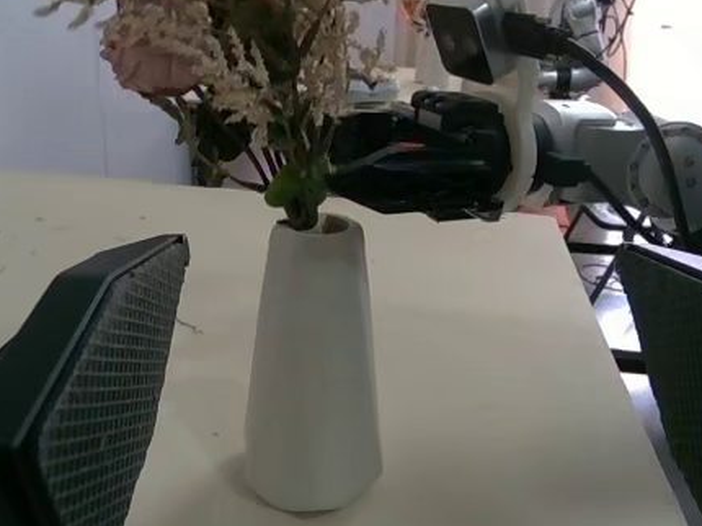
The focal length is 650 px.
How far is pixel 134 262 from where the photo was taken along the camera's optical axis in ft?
0.277

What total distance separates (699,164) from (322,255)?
0.678 feet

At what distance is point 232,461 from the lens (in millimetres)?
365

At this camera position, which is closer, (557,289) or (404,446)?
(404,446)

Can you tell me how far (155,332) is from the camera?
0.090 metres

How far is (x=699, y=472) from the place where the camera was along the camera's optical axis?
0.269 ft

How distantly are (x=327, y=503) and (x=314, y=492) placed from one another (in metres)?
0.011

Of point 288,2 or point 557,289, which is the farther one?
point 557,289

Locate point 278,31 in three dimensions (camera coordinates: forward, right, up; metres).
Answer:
(0.243, -0.028, 0.090)

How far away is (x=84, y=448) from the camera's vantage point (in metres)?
0.068

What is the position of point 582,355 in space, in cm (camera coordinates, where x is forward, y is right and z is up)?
(48.4, 17.3, -6.9)

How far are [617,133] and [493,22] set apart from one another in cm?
10.6

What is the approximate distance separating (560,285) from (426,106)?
1.101 ft

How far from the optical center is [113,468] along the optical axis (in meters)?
0.076

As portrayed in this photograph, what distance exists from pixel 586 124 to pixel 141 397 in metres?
0.320

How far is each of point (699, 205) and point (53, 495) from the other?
1.167 feet

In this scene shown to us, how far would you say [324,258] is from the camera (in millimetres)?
293

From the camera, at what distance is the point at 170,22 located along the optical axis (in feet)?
0.759

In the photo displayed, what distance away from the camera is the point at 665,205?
337 millimetres

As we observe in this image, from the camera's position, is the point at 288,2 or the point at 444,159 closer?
the point at 288,2

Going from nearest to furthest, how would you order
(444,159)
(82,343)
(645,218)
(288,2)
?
1. (82,343)
2. (288,2)
3. (444,159)
4. (645,218)

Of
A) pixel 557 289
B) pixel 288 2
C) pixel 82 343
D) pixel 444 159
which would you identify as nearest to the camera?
pixel 82 343

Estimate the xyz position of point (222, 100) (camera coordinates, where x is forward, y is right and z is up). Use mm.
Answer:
(248, -50, 64)
